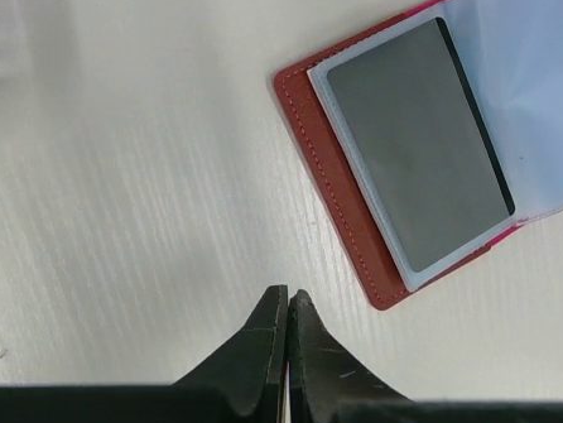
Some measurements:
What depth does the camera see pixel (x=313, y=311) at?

4.8 inches.

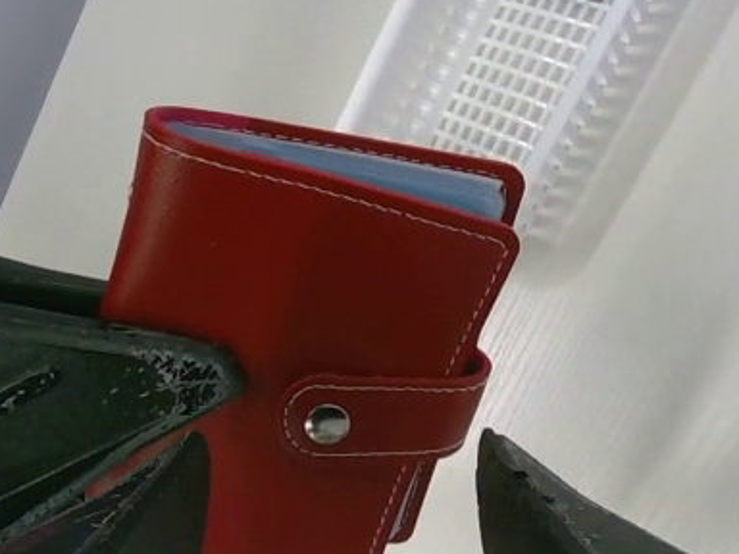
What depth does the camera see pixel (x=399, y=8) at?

14.0 inches.

